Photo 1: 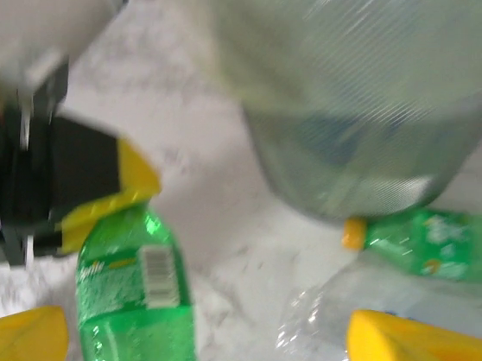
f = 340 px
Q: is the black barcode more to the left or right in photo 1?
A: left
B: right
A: A
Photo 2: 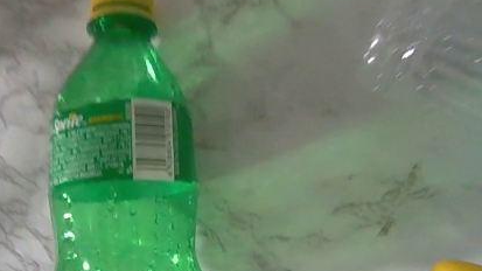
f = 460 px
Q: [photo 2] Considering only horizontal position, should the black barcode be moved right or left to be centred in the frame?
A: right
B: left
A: A
